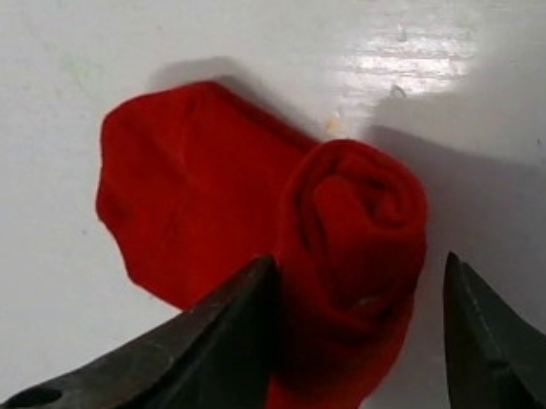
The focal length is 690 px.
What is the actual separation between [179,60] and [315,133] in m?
0.04

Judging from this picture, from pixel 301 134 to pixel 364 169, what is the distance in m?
0.03

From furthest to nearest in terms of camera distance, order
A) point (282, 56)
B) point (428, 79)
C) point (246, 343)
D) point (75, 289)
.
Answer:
point (75, 289)
point (282, 56)
point (428, 79)
point (246, 343)

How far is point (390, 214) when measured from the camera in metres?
0.14

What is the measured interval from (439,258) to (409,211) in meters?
0.03

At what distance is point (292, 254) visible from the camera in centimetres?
14.2

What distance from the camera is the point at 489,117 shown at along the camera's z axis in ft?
0.44

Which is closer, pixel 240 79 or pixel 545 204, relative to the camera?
pixel 545 204

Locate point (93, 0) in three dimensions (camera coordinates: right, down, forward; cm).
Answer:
(-4.7, -5.5, 19.2)

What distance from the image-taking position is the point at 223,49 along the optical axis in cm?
17.1

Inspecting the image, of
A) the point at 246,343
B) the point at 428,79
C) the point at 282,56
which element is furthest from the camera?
the point at 282,56

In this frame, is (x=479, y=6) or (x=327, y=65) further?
(x=327, y=65)

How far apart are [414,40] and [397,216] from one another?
0.119ft

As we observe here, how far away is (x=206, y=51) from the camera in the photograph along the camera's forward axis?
175 millimetres

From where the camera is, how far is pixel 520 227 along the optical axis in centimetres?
14.3

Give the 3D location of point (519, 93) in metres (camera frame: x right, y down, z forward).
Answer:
(0.048, -0.022, 0.128)

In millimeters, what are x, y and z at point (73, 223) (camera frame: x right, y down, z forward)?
(-70, 7, 259)

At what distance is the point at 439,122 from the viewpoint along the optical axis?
143 millimetres

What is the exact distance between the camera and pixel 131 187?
202 millimetres

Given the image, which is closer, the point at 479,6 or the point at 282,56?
the point at 479,6

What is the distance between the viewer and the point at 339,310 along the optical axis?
14.0cm

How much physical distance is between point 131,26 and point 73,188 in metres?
0.08
